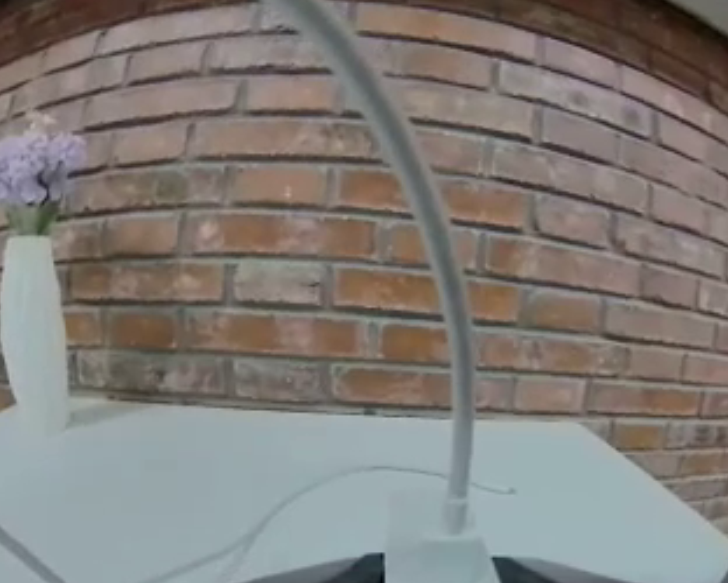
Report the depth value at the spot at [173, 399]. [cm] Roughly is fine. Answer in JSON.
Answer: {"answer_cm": 45}
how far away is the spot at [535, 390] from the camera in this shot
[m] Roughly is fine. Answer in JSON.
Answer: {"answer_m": 0.43}
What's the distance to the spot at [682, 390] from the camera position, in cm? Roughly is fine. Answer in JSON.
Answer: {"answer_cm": 41}
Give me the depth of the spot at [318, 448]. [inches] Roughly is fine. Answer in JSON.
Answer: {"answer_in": 13}
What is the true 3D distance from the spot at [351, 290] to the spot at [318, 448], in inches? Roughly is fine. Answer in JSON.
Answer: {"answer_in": 7}
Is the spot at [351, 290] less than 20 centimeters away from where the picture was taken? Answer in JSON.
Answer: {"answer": false}
